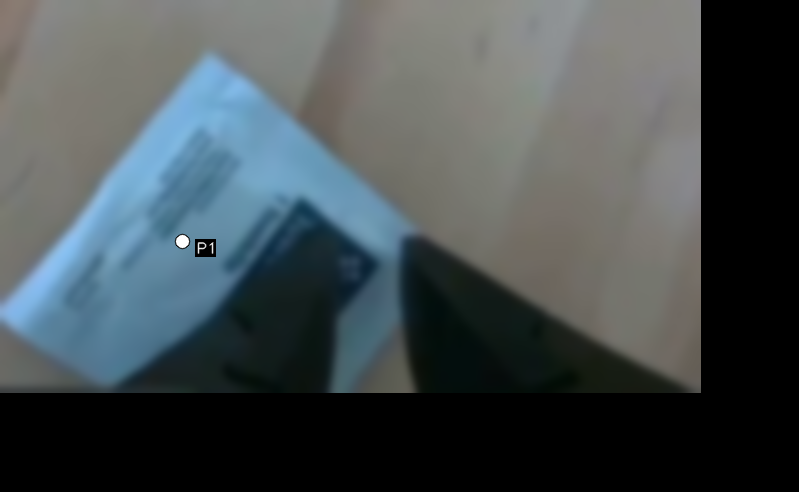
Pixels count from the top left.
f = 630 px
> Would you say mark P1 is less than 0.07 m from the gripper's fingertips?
Yes
